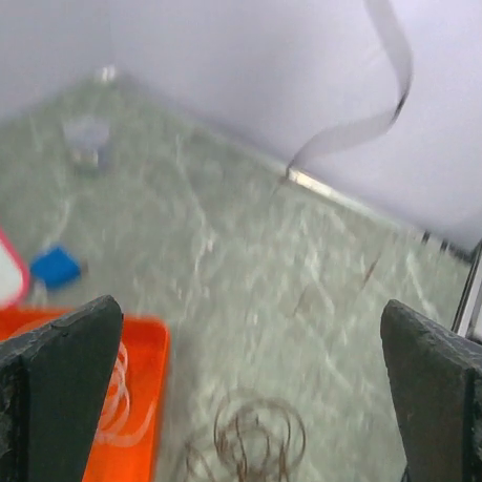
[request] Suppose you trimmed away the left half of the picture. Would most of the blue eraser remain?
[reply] no
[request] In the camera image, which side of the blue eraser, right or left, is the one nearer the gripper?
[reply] right
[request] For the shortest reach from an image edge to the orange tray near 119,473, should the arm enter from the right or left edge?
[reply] left
